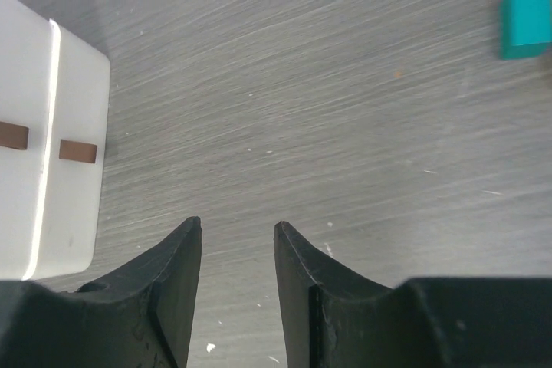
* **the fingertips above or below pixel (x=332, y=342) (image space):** Above.
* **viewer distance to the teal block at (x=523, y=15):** 251 mm.
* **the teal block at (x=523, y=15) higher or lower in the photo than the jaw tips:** Higher.
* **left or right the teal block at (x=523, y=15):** Right.
